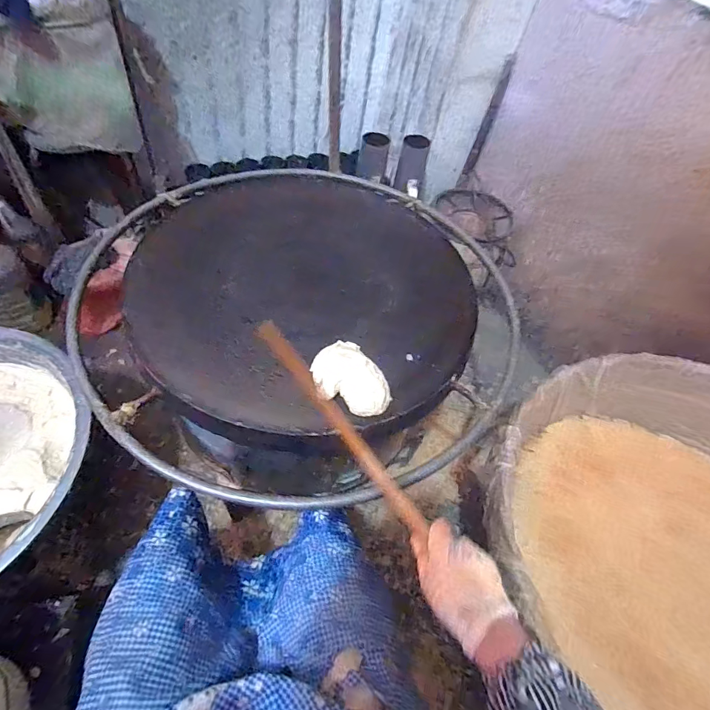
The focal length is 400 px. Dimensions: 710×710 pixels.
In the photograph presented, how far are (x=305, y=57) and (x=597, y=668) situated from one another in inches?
70.60

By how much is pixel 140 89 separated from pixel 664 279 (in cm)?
158.6

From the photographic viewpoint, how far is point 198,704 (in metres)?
0.398

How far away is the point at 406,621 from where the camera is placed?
35.29 inches

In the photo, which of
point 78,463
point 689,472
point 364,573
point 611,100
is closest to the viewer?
point 364,573

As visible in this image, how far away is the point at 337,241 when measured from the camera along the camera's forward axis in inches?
31.86

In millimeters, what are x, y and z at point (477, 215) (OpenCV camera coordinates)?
(381, -437, 1318)

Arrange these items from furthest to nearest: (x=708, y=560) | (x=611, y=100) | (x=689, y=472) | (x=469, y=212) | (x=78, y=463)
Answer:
(x=469, y=212) → (x=611, y=100) → (x=689, y=472) → (x=708, y=560) → (x=78, y=463)

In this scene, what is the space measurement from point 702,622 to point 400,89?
166.1 centimetres

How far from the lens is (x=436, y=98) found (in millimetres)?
1305

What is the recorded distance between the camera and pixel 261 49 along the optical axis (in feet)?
4.413

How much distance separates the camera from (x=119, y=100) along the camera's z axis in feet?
3.482

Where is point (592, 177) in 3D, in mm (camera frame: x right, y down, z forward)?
(628, -471, 1136)

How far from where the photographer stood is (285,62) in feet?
4.617

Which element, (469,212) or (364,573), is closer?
(364,573)

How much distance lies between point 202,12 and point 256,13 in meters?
0.166

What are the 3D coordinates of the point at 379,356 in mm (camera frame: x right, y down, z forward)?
(38, 5, 671)

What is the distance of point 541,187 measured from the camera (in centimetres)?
127.5

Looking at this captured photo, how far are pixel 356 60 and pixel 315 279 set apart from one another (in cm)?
120.8

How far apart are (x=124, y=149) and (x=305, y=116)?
2.312ft

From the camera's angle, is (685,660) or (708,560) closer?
(685,660)

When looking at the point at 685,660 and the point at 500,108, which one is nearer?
the point at 685,660

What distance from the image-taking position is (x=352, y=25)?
141.8 cm
